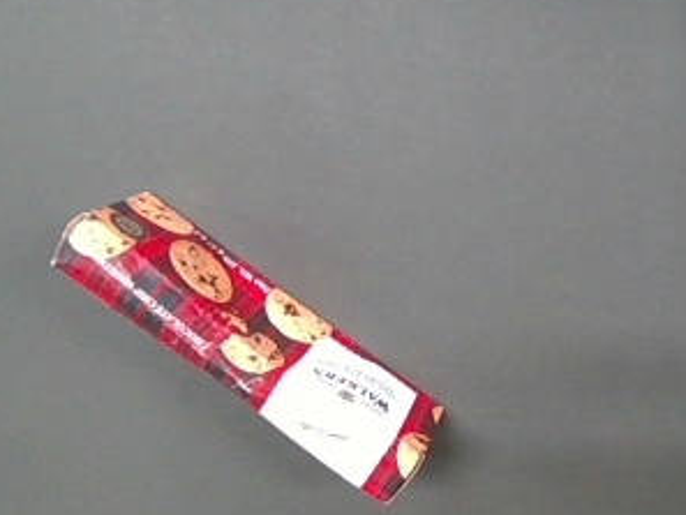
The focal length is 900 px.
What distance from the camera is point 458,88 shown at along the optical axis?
529 mm

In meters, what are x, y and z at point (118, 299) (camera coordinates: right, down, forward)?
(-0.119, 0.023, 0.503)

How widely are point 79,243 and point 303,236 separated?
0.128 m

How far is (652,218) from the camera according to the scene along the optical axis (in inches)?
20.58

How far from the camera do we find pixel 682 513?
1.794ft

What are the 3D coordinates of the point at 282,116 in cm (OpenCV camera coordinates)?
(-3.4, -8.3, 54.5)

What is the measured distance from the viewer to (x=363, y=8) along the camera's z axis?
53.0cm

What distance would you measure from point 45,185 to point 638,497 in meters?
0.416

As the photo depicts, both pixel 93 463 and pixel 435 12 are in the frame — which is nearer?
pixel 435 12

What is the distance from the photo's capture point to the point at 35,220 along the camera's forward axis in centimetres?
57.3

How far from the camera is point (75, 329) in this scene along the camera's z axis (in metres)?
0.578

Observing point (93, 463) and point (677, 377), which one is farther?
point (93, 463)

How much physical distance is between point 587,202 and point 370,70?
5.94 inches

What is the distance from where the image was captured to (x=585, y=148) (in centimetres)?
52.3

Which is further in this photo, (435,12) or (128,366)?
(128,366)

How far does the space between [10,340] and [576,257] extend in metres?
0.353

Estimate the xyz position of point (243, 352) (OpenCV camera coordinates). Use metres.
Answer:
(-0.053, 0.052, 0.502)

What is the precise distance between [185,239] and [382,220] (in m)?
0.115

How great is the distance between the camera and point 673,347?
532mm

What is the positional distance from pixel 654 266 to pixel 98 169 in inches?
13.47

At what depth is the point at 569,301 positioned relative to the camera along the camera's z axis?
537 mm
